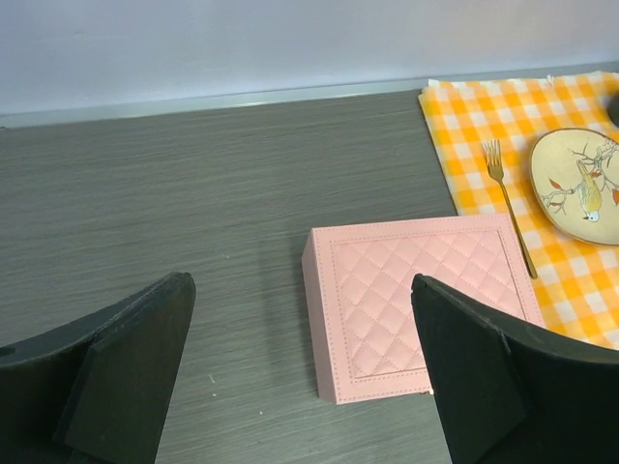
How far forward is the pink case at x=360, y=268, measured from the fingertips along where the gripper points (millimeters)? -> 137 millimeters.
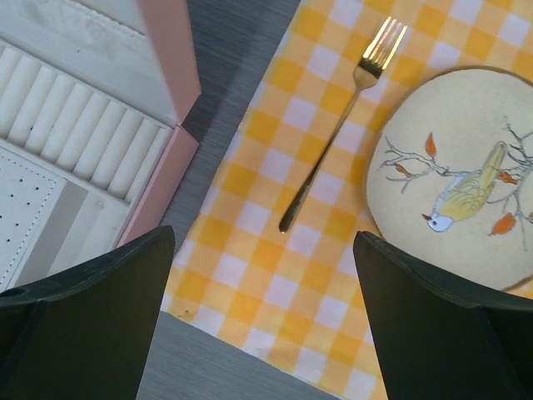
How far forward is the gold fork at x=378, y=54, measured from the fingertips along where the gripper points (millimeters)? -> 213 millimeters.
